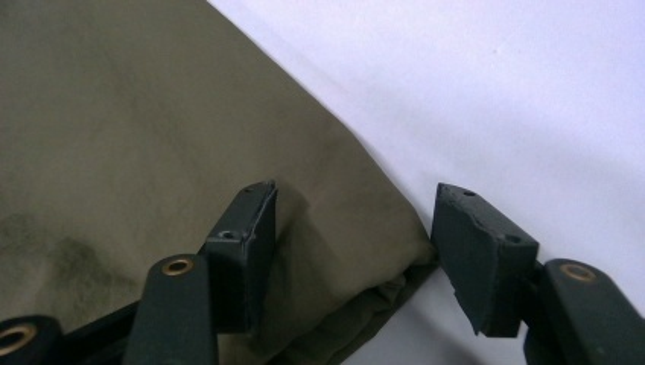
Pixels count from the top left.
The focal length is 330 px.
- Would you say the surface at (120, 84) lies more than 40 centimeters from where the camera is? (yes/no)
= no
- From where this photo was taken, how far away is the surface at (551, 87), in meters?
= 0.14
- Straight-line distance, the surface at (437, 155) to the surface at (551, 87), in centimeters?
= 6
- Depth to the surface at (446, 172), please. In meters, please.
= 0.14
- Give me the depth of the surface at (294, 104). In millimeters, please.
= 154
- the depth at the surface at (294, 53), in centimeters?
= 17
